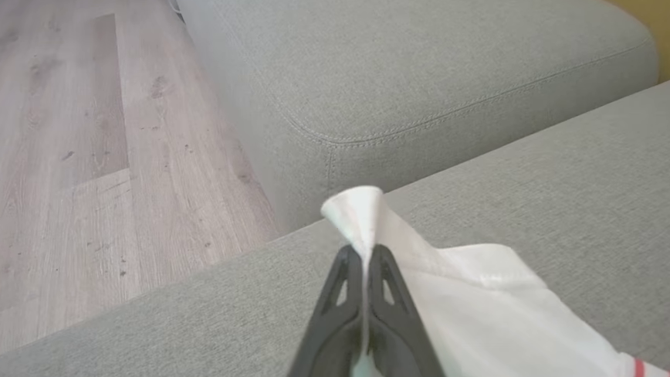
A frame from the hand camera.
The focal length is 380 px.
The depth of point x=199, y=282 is 25.4 cm.
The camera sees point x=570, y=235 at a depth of 21.7 cm.
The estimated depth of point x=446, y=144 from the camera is 40.8 cm.
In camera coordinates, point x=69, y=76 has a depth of 137.7 cm.
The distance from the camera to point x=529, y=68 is 43.8 cm.
